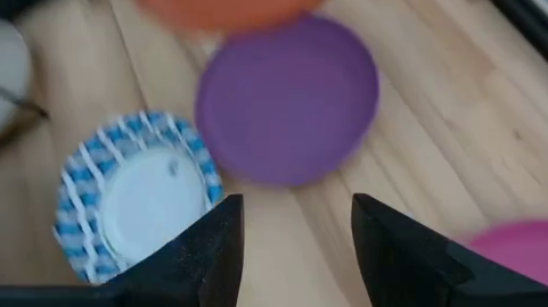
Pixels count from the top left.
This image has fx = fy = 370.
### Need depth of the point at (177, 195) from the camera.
about 40.5 cm

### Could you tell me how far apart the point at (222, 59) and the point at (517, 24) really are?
about 30.9 cm

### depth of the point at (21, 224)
about 44.7 cm

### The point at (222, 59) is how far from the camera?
about 42.1 cm

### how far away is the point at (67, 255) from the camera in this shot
about 36.8 cm

